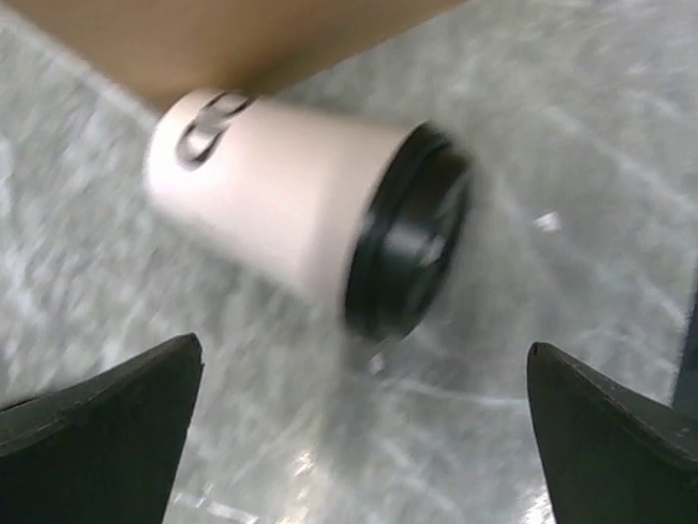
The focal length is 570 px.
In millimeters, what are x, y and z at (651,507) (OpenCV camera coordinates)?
(42, 34, 75)

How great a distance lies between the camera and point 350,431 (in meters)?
0.263

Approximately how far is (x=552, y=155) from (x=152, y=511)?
0.770 feet

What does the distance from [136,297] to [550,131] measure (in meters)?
0.221

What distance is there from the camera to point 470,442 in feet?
0.838

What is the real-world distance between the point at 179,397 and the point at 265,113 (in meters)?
0.126

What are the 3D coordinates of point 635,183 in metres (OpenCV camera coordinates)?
(0.138, -0.038, 0.269)

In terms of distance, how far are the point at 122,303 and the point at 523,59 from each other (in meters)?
0.236

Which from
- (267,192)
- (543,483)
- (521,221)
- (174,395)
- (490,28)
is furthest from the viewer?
(490,28)

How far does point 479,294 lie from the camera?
0.268 m

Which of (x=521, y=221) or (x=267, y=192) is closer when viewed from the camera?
(x=267, y=192)

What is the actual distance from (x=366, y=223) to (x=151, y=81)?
0.120 metres

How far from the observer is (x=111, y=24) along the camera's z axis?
0.205 m

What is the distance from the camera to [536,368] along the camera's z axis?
135 millimetres

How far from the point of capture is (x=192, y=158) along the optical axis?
22.4cm

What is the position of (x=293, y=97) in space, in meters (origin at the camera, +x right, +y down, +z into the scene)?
(-0.028, -0.084, 0.300)

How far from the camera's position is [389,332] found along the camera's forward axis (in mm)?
216

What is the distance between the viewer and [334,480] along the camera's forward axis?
0.260 m

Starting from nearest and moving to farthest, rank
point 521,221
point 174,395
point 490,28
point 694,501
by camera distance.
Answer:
1. point 694,501
2. point 174,395
3. point 521,221
4. point 490,28

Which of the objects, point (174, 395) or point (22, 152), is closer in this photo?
point (174, 395)

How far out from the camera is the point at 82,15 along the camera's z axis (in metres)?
0.197

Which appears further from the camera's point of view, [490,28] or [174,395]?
[490,28]

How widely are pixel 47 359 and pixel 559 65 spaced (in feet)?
0.967
